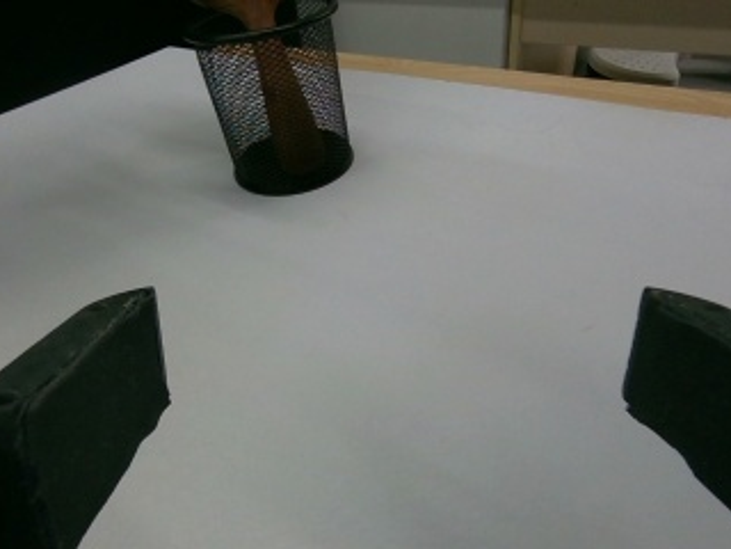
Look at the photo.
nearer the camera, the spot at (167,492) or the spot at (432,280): the spot at (167,492)
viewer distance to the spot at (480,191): 293 millimeters
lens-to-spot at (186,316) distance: 238 millimeters
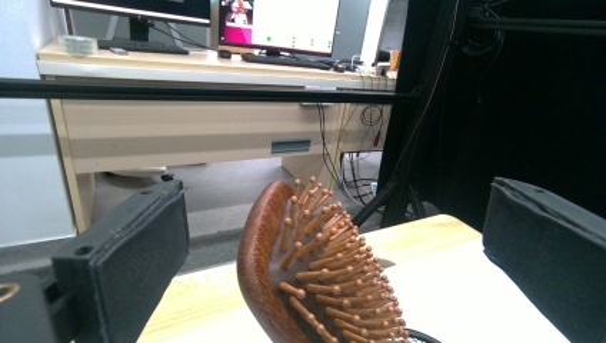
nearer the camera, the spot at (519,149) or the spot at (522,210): the spot at (522,210)
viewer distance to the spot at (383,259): 462 millimeters
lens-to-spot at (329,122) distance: 1552 millimeters
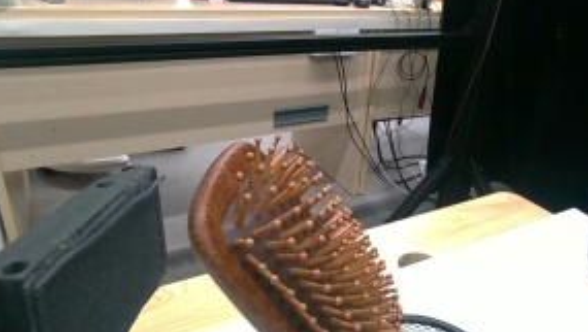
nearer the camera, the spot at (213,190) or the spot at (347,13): the spot at (213,190)
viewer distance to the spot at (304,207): 174 millimeters
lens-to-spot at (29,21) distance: 1065 millimeters
